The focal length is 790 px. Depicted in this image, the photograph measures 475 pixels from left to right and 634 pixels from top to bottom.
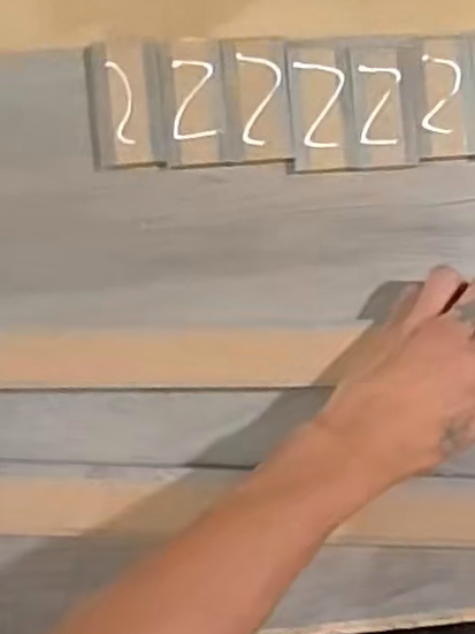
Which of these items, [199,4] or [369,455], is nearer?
[369,455]

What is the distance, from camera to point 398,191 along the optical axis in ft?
1.628

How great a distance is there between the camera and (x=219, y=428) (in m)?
0.507

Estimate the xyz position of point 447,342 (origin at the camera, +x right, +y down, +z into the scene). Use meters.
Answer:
(0.115, 0.014, 0.425)

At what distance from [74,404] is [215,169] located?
173mm

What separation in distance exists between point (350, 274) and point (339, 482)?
0.506 feet

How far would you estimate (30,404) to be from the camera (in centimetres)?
52.3

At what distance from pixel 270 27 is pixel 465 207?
17.4 cm

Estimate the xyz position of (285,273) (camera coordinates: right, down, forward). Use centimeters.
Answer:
(3.2, -2.9, 51.6)

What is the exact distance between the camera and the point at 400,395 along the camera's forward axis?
417 mm

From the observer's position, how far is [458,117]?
49.3 centimetres

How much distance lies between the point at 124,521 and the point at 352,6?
14.01 inches

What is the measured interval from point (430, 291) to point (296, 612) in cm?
20.9

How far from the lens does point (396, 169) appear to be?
0.495 metres

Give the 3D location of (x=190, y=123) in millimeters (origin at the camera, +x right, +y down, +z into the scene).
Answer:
(-29, -122, 497)

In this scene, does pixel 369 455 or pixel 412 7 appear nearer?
pixel 369 455

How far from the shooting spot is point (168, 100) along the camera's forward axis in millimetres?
497

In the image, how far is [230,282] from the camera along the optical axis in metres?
0.519

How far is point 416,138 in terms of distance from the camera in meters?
0.494

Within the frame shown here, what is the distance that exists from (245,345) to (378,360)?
11.9 cm
